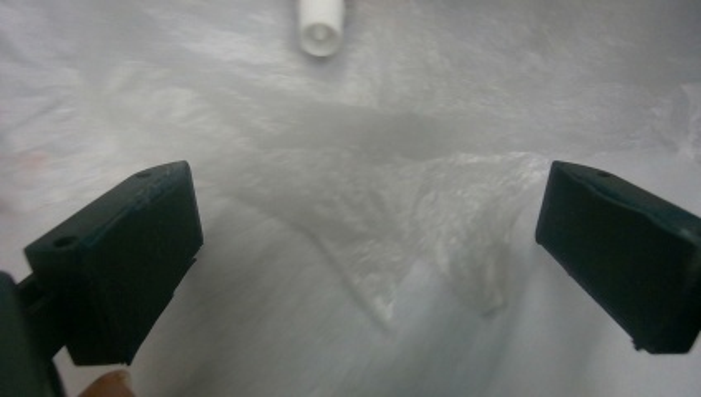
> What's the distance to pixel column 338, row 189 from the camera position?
Around 0.104 meters.
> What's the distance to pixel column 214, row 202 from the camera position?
Around 0.099 meters.
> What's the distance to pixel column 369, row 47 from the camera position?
Around 0.124 meters.
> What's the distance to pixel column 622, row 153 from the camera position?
Around 0.118 meters.
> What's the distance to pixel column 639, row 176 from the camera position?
Around 0.116 meters.
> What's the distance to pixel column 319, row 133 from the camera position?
Around 0.110 meters.
